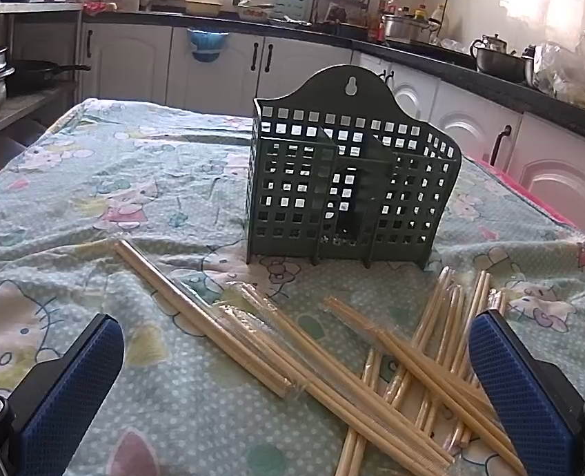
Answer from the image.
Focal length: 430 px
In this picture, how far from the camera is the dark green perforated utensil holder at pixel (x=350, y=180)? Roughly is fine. 360 mm
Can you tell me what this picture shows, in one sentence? In a kitchen, a robot gripper's two fingers frame a cartoon-print cloth with wrapped chopsticks scattered in front of a dark green perforated utensil holder.
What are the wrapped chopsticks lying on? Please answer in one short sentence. They are lying on a patterned cloth.
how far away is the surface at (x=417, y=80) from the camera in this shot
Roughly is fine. 1253 mm
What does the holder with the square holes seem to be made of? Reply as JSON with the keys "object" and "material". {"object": "holder with square holes", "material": "plastic"}
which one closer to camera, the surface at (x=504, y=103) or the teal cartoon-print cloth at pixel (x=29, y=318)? the teal cartoon-print cloth at pixel (x=29, y=318)
